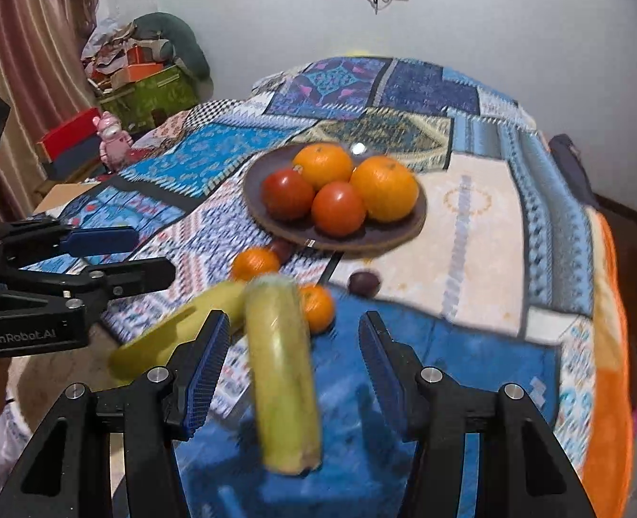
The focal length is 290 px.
From where the camera stands, is the glossy dark plate @ (401, 236) or point (441, 40) closer? the glossy dark plate @ (401, 236)
Depth to the matt printed cloth bedspread @ (481, 217), please. about 25.6 cm
Which is closer to the camera if you compare point (420, 206) and point (309, 411)? point (309, 411)
what is distance between the matt printed cloth bedspread @ (481, 217) and the glossy dark plate @ (401, 236) about 9.2 cm
Based on this photo, what's the distance between point (190, 366) and point (496, 42)? about 157.1 cm
